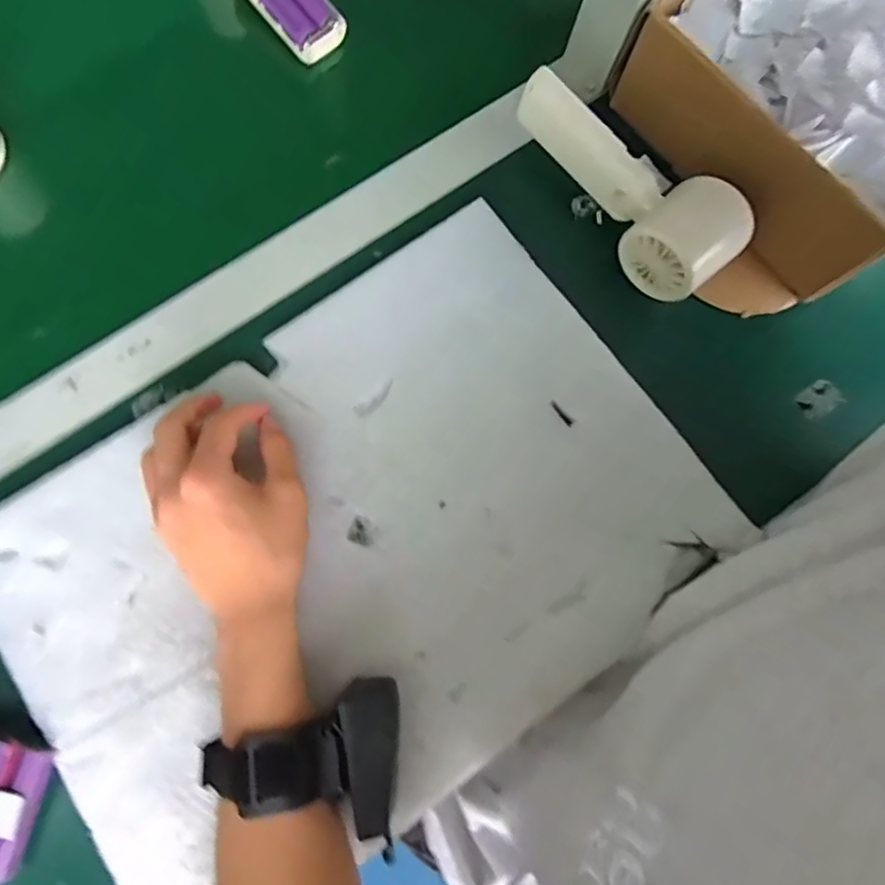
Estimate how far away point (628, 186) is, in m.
0.335
